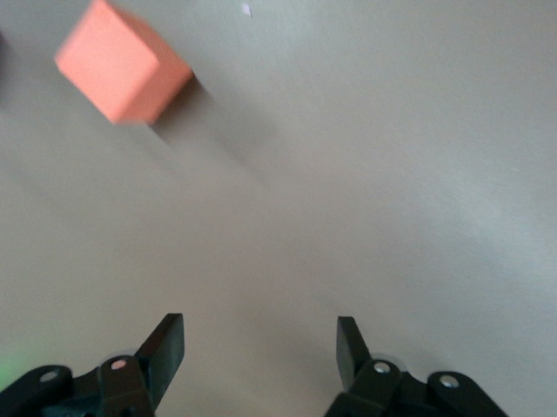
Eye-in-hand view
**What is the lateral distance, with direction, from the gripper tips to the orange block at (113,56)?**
11.3 cm left

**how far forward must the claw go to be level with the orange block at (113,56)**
9.6 cm

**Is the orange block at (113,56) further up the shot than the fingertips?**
yes

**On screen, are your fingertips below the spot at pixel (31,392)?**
no

